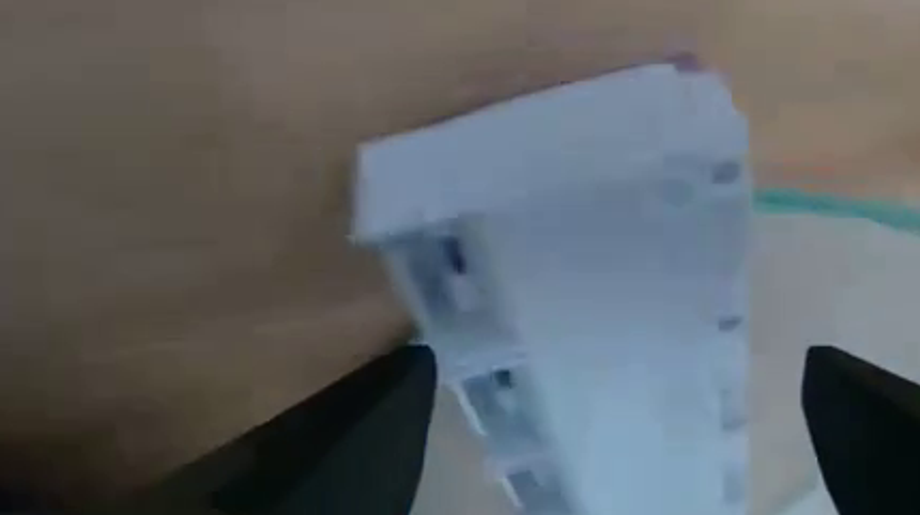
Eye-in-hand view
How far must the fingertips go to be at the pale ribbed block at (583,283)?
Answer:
0.7 in.
